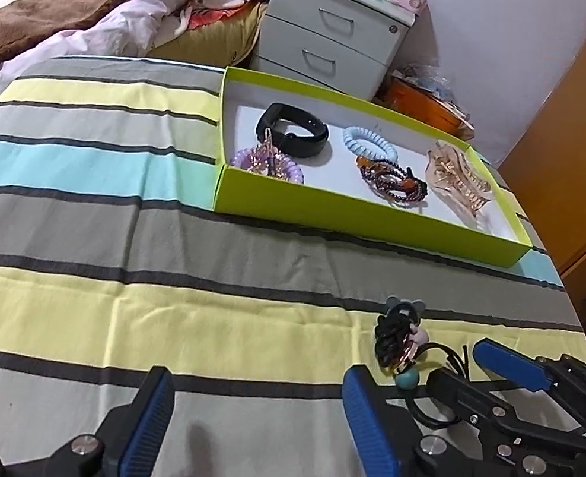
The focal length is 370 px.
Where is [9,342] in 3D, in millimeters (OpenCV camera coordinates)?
(-125, 43, 121)

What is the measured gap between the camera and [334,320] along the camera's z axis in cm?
19.4

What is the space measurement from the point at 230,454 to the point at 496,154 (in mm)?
1644

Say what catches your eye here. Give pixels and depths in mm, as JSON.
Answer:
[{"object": "white nightstand", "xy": [334, 31], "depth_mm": 917}, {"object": "tray", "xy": [357, 221], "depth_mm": 232}]

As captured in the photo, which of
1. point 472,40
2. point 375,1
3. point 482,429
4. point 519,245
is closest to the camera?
point 482,429

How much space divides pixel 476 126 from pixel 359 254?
1.443 meters

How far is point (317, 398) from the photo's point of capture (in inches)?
6.32

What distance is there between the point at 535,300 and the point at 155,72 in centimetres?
42.3

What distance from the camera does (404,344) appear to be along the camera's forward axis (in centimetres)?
18.6

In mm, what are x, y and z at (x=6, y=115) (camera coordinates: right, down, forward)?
(-221, -106, 211)

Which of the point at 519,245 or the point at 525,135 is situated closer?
the point at 519,245

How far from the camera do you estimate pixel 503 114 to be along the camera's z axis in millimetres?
1289

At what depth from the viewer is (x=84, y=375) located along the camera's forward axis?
127 millimetres

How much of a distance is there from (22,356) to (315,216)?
179 mm

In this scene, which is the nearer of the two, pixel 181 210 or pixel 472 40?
pixel 181 210

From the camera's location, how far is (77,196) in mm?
186

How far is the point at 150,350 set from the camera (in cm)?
14.7

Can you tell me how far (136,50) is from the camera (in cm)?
54.0
